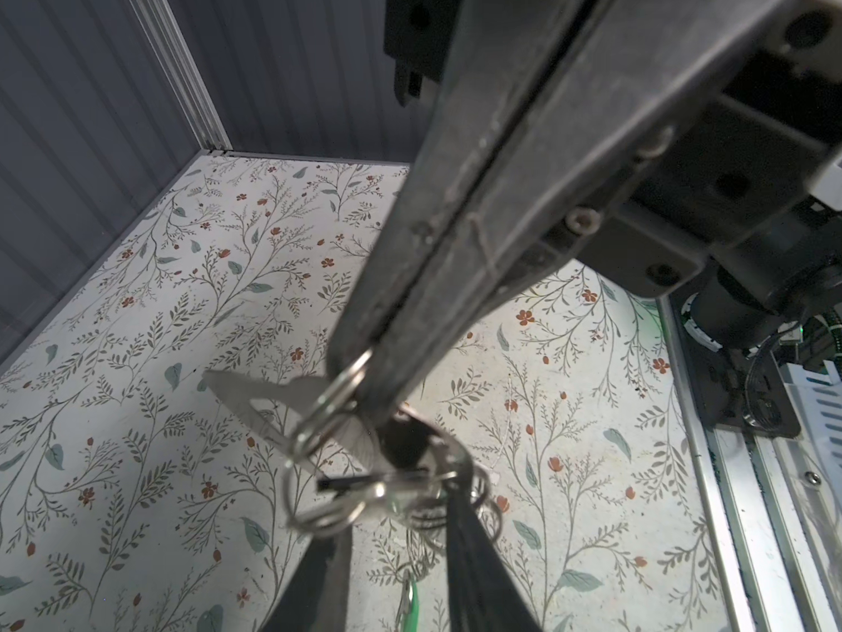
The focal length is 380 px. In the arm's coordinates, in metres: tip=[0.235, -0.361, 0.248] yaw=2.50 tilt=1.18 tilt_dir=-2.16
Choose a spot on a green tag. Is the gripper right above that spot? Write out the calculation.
Green tag: pixel (411, 597)
Spot straight below the gripper: (394, 517)
Gap right in the image ~ -0.015 m (measured in the arm's xy plane; from this camera angle, the point appears right of the landing spot)
Gap up in the image ~ 0.001 m
Image right, in the arm's axes = (cos(yaw), sin(yaw)) = (cos(2.50), sin(2.50)) = (-0.801, 0.598)
Image up, in the arm's axes = (-sin(yaw), cos(yaw)) = (-0.598, -0.801)
Move = gap right * image right + gap up * image up = -0.015 * (-0.801, 0.598) + 0.001 * (-0.598, -0.801) = (0.011, -0.010) m
New position = tip + move = (0.235, -0.361) + (0.011, -0.010) = (0.246, -0.371) m
Length of the move = sqrt(0.011**2 + (-0.010)**2) = 0.015 m
Lined up (within 0.02 m)? 0.015 < 0.02, so yes
